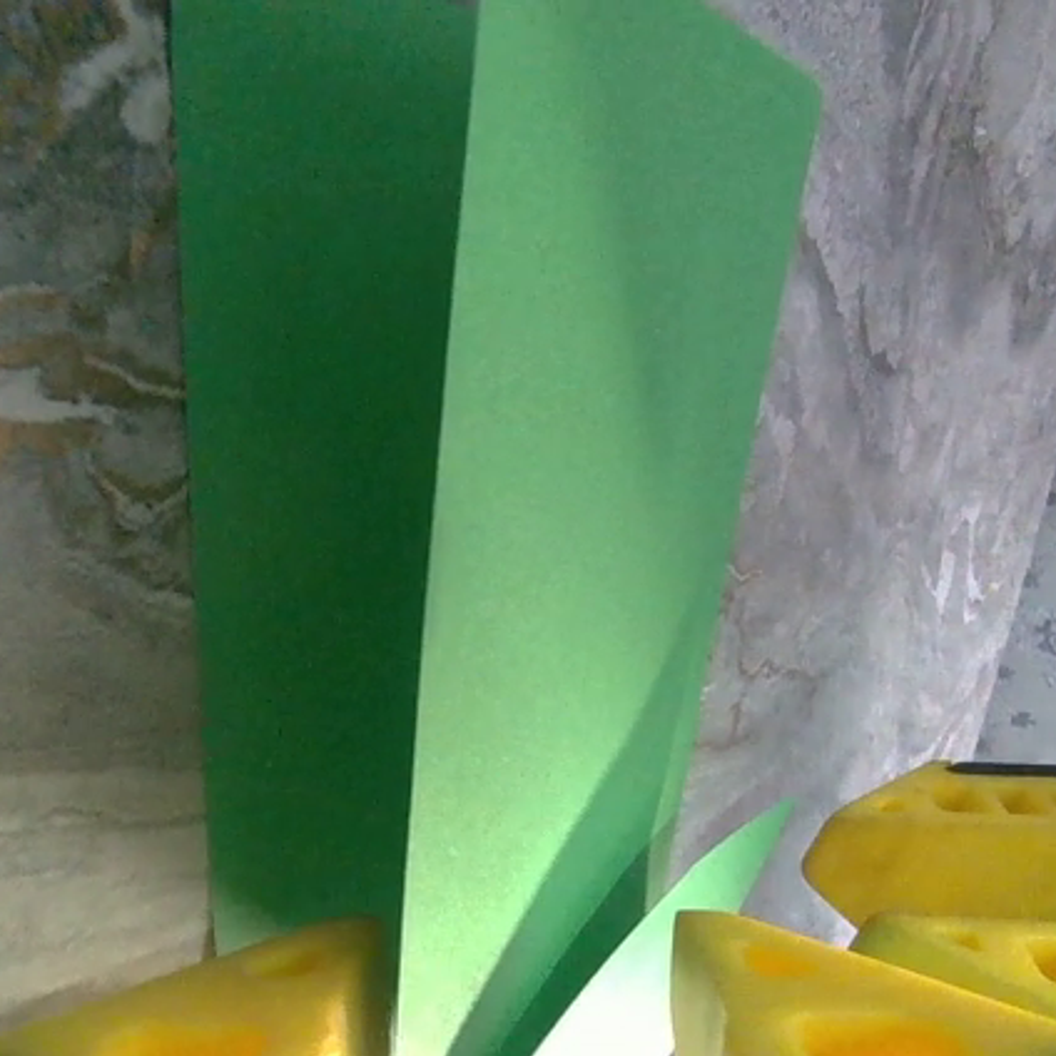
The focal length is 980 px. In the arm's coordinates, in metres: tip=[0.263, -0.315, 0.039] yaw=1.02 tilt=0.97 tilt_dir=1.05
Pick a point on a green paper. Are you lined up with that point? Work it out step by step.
Green paper: at (641, 138)
Where the gripper would land if lowered vertically: (491, 948)
Offset right in the image ≈ 0.018 m
Offset up in the image ≈ 0.072 m
Image right, in the arm's axes = (cos(yaw), sin(yaw)) = (cos(1.02), sin(1.02)) = (0.523, 0.852)
Image up, in the arm's axes = (-sin(yaw), cos(yaw)) = (-0.852, 0.523)
Move = offset right · image right + offset up · image up = 0.018 · (0.523, 0.852) + 0.072 · (-0.852, 0.523) = (-0.052, 0.053) m
New position = tip + move = (0.263, -0.315) + (-0.052, 0.053) = (0.211, -0.262) m
Distance to move = √((-0.052)² + 0.053²) = 0.074 m
Lined up (within 0.02 m)? 0.074 ≥ 0.02, so no
